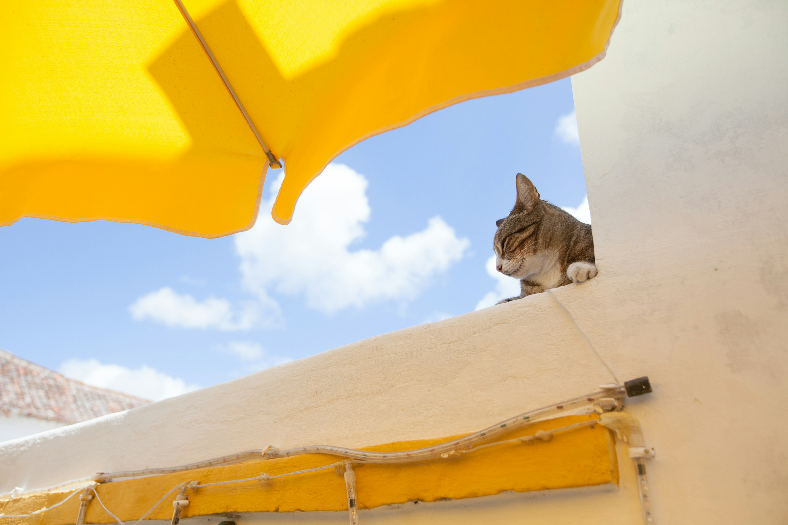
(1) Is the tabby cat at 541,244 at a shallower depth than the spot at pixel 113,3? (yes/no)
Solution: No
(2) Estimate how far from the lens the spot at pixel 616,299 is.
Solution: 64.1 cm
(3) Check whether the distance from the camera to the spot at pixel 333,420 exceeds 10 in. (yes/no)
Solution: Yes
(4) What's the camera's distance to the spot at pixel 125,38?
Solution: 61.0 cm
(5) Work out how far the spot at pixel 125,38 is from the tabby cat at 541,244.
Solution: 60.8 cm
